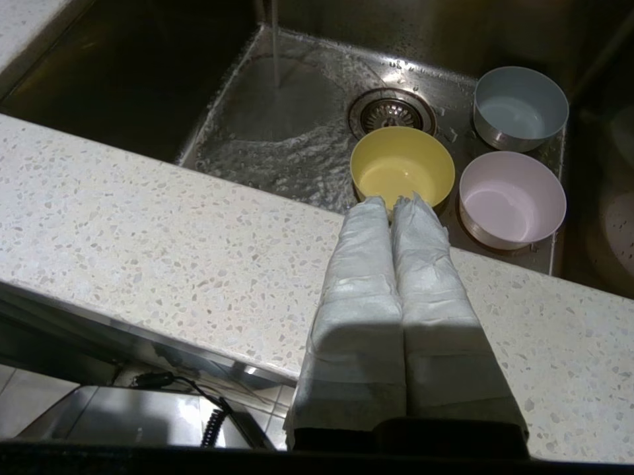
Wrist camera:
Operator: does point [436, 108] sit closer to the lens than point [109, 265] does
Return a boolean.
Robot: false
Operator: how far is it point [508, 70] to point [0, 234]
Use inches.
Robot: 21.9 inches
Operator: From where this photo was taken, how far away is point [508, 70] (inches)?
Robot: 21.0 inches
